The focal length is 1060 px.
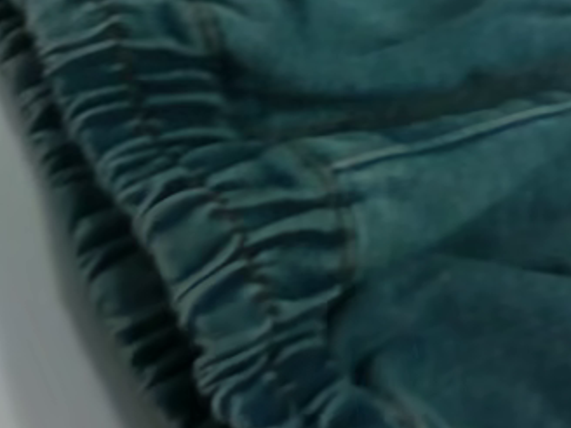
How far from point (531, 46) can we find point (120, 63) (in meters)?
0.12

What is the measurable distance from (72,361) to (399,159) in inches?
3.75

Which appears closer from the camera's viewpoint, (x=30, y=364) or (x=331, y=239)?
(x=30, y=364)

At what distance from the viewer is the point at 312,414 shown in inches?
8.05

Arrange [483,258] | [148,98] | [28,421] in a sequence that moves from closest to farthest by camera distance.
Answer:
[28,421]
[148,98]
[483,258]

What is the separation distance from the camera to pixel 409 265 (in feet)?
0.83

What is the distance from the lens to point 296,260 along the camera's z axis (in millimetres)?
224

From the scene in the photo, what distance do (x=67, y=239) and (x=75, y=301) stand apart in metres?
0.01

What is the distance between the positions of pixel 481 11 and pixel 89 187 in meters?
0.13

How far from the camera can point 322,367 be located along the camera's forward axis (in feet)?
0.70

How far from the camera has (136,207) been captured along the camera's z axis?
8.43 inches

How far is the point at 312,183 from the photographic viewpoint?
0.772ft

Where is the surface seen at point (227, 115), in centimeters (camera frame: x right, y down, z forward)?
(-1.3, -2.2, 23.9)

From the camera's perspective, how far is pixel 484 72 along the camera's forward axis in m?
0.28

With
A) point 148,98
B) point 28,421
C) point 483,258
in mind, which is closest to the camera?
point 28,421

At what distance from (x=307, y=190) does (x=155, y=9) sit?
5.3 centimetres

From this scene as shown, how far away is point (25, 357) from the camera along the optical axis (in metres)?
0.20

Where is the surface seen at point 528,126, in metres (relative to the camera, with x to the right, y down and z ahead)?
(0.065, -0.024, 0.288)

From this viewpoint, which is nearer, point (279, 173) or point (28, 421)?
point (28, 421)

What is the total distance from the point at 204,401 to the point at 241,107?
7.0 centimetres

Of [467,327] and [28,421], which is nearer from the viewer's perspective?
[28,421]

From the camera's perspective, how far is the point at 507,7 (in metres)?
0.30

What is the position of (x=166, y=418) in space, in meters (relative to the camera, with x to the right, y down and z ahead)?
(-0.023, 0.039, 0.204)
